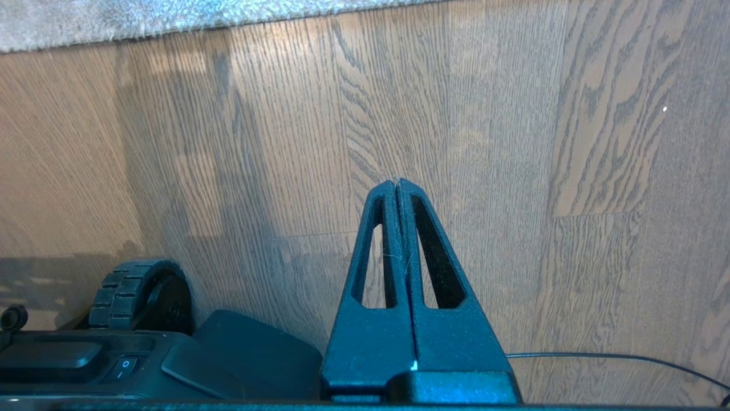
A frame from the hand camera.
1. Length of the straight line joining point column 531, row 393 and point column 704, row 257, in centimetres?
32.3
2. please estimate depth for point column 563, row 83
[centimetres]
41.0
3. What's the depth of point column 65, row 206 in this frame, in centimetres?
50.9
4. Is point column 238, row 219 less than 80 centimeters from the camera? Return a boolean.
true
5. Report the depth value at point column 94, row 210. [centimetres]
51.0
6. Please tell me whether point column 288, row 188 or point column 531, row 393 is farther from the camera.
point column 531, row 393
